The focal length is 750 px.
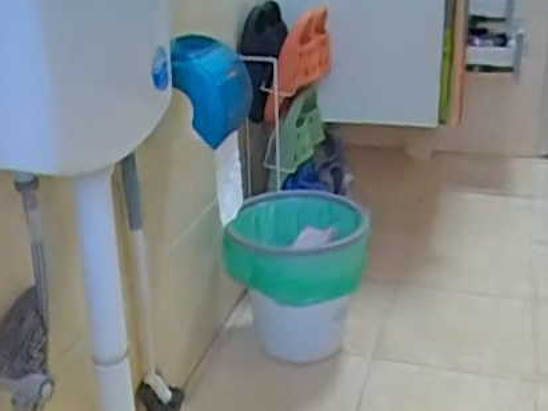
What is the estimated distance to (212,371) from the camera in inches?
57.27

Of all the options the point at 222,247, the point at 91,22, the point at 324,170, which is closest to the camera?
the point at 91,22

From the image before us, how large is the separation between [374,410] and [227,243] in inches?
16.01

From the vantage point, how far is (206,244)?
142.7 centimetres

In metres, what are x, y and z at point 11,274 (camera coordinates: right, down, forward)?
(-0.283, 0.074, 0.805)

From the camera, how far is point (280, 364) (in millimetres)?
1446

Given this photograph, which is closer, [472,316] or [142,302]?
[142,302]

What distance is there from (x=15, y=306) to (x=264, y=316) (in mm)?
697

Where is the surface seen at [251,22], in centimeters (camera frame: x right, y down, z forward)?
(-4.2, -33.6, 137.6)

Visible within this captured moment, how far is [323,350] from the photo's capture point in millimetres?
1505

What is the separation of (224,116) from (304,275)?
0.385 meters

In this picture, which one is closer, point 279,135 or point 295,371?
point 295,371

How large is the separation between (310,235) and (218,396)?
0.365m

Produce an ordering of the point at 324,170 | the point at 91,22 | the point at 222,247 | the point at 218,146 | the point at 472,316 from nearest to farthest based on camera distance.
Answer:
the point at 91,22
the point at 218,146
the point at 222,247
the point at 472,316
the point at 324,170

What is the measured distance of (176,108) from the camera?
107.8cm

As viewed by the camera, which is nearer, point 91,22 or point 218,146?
point 91,22

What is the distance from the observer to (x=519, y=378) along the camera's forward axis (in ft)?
4.556

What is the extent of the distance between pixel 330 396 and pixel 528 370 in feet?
1.209

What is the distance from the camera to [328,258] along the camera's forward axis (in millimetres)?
1303

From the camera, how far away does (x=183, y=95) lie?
41.57 inches

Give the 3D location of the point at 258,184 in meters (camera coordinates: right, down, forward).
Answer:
(-0.035, -0.046, 1.659)

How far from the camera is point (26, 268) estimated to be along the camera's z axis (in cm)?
82.2

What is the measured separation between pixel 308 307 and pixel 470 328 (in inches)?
13.14
